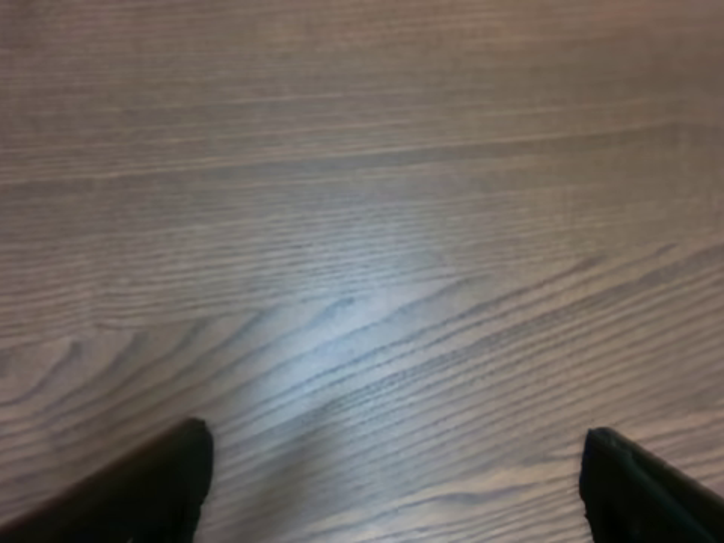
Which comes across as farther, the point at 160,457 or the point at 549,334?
the point at 549,334

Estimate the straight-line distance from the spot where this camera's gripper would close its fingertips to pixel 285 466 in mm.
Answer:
195

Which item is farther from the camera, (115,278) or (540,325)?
(540,325)

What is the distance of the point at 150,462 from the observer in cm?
7.5

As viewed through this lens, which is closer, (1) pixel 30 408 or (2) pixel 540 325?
(1) pixel 30 408

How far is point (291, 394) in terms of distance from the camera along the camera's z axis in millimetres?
280

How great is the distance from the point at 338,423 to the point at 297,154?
0.17 meters

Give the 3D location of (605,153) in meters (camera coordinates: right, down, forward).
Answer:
(0.189, -0.092, 0.366)

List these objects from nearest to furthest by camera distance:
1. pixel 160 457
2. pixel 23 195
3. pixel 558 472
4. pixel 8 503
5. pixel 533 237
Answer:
pixel 160 457 < pixel 8 503 < pixel 23 195 < pixel 558 472 < pixel 533 237

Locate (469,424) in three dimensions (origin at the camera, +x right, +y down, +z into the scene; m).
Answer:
(0.066, 0.094, 0.295)

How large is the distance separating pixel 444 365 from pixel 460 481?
0.225 ft

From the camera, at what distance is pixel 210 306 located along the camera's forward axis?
0.927 ft

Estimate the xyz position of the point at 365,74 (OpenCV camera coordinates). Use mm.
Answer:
(3, -136, 338)

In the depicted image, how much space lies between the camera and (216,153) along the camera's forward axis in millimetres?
304

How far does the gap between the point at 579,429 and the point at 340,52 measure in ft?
0.98

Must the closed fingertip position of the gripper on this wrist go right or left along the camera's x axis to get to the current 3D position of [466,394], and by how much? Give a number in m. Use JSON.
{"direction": "right", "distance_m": 0.059}

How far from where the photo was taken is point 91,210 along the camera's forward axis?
282mm

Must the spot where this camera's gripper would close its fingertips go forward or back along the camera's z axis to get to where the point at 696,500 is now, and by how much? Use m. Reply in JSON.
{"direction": "back", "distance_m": 0.034}

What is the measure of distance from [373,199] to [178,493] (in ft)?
0.82

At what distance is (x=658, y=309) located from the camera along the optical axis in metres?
0.34

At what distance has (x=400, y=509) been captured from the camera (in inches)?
10.86

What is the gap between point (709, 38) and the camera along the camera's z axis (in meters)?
0.42

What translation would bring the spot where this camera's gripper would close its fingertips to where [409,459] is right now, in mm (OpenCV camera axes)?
(21, 75, 188)

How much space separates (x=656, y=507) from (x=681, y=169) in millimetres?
399

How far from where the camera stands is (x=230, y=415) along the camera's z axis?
0.27 m

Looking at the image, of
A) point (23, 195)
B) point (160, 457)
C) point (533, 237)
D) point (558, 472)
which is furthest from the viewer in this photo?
point (533, 237)

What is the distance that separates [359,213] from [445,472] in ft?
0.55
